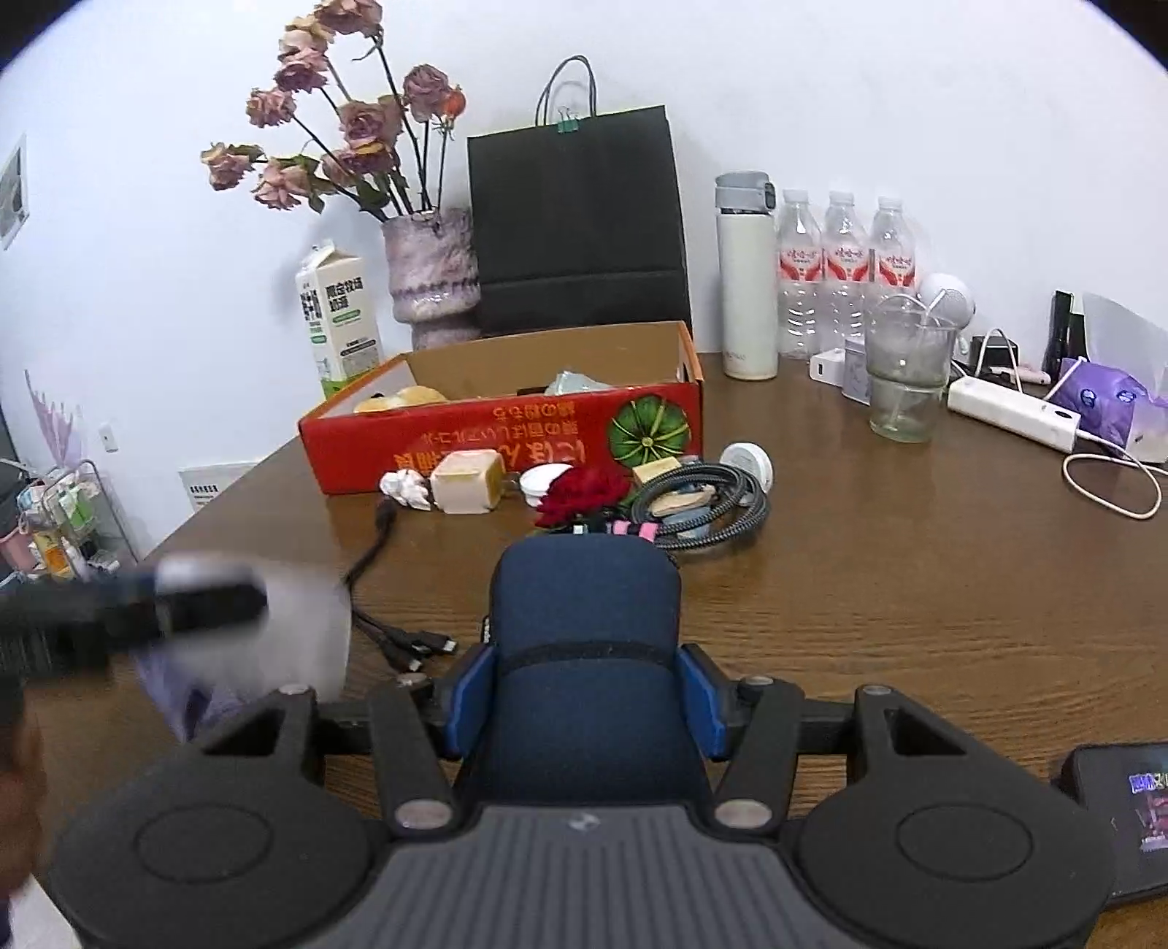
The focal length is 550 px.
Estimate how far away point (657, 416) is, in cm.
36.6
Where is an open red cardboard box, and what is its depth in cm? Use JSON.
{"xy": [510, 439], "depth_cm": 38.8}
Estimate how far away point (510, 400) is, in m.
0.371
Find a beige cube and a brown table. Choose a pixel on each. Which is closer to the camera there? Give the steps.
Beige cube: at (467, 481), depth ≈ 36.6 cm
Brown table: at (912, 606), depth ≈ 24.5 cm
Compare the depths: 24.5 < 36.6
Answer: brown table
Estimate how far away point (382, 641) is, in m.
0.261
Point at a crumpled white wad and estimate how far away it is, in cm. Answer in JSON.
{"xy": [405, 488], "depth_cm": 38.7}
